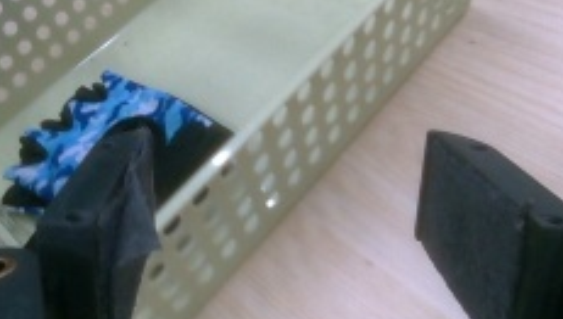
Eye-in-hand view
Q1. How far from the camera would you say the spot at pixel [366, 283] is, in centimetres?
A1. roughly 23.9 cm

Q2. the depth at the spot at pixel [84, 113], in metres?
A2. roughly 0.292 m

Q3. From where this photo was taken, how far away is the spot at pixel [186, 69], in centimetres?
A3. roughly 33.4 cm

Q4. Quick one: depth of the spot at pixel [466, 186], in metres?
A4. roughly 0.091 m

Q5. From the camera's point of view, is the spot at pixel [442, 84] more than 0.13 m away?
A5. yes

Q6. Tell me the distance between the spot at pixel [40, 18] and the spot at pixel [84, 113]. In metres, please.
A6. roughly 0.079 m

